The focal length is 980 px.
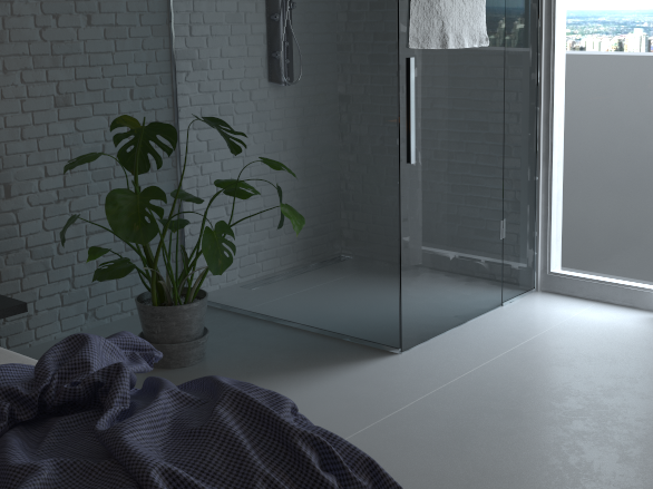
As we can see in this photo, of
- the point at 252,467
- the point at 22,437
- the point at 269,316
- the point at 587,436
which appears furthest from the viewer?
the point at 269,316

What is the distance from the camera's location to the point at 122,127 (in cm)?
472

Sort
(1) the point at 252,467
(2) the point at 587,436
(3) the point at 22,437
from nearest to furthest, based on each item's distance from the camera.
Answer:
1. (1) the point at 252,467
2. (3) the point at 22,437
3. (2) the point at 587,436

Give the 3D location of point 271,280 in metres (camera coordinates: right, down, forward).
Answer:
(-0.26, 0.17, 4.73)

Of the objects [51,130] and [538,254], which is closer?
[51,130]

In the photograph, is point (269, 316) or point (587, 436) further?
point (269, 316)

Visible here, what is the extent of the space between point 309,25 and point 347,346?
143 cm

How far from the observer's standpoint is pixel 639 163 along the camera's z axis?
185 inches

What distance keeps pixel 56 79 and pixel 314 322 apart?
1.59 m

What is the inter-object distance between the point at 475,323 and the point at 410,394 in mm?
921

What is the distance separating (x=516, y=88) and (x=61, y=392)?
303cm

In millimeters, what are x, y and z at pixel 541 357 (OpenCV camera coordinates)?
(916, 480, 4186)

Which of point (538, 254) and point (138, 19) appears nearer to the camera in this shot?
point (138, 19)

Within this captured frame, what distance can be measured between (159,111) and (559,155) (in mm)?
2028

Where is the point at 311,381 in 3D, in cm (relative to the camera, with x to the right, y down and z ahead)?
(-6, 55, 400)

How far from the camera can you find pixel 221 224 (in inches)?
156

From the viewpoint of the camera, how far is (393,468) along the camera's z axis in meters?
3.24

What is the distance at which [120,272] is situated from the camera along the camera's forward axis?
4146mm

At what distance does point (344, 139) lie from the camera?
14.0ft

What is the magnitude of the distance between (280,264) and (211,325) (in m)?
0.44

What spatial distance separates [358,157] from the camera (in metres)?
4.22

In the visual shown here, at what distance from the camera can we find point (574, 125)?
192 inches

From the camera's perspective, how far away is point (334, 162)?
14.2ft
